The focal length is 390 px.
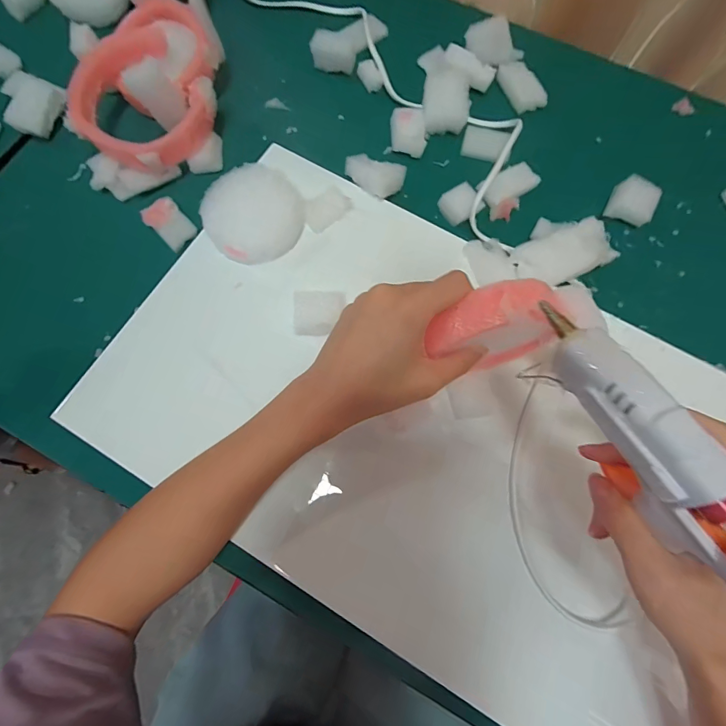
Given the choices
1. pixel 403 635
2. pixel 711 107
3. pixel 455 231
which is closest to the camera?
pixel 403 635

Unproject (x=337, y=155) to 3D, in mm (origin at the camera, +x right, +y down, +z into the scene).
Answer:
(-25, -200, 370)

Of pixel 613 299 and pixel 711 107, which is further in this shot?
pixel 711 107

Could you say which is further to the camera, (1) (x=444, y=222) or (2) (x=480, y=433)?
(1) (x=444, y=222)

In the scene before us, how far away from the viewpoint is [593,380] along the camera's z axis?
0.563 feet

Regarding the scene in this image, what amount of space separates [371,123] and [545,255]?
212mm

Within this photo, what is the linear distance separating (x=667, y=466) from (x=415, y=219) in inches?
10.28

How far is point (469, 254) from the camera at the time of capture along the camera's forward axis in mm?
332

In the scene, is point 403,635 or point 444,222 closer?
point 403,635

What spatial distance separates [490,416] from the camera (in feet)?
0.982

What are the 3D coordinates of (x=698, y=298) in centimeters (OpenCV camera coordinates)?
(28.9, -5.6, 34.2)

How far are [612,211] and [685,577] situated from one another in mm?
298

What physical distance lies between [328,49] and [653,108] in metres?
0.328

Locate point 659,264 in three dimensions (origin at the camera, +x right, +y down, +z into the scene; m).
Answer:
(0.261, -0.087, 0.348)

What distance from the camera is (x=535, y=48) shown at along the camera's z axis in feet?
1.331

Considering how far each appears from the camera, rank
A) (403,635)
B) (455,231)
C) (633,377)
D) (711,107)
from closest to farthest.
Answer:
(633,377) < (403,635) < (455,231) < (711,107)

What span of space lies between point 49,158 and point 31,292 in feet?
0.452

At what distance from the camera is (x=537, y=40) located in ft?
1.338

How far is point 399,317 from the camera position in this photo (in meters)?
0.211

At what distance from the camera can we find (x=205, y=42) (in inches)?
13.30

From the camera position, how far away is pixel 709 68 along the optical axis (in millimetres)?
422

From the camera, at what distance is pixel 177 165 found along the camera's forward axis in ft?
1.118

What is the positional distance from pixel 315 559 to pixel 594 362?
0.221 m
